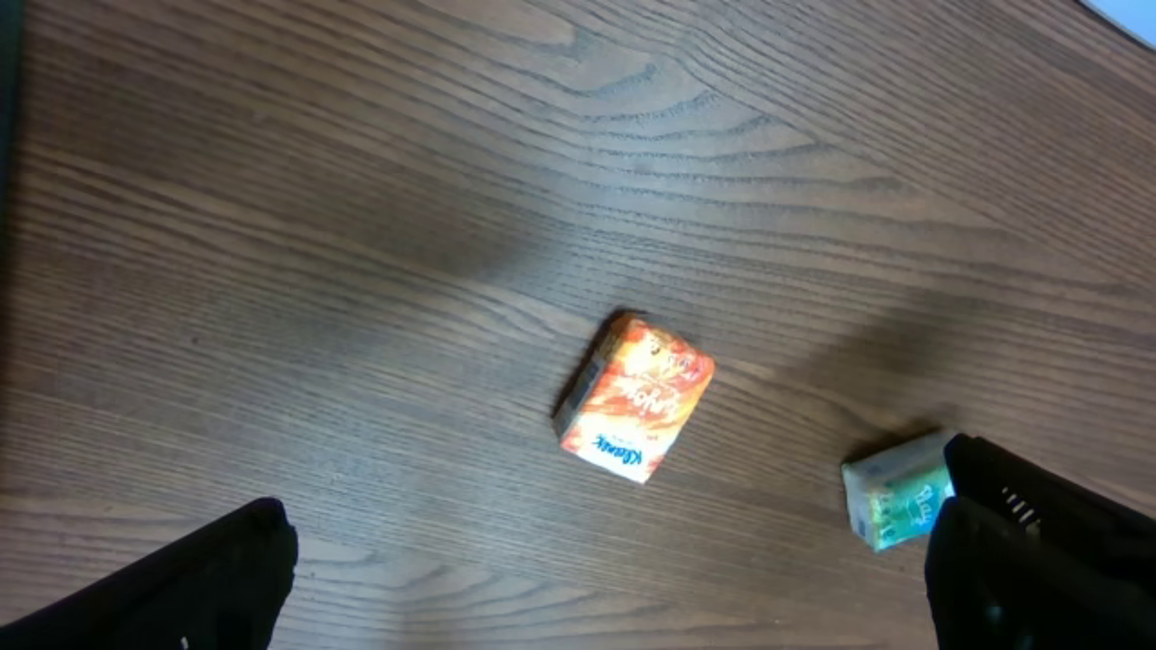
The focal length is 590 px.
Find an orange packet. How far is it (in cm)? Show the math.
Pixel: (643, 378)
Endpoints: (594, 463), (671, 332)
Apparent span = sqrt((671 - 594)**2 + (463 - 332)**2) = 152 px
Actual span ~ 7.6 cm
Depth = focal length * actual span / apparent span = 590 * 7.6 / 152 = 29.5 cm
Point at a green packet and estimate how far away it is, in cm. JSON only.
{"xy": [896, 481], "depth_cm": 32.8}
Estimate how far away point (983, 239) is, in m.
0.325
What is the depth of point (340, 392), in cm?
28.8
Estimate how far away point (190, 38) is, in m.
0.231
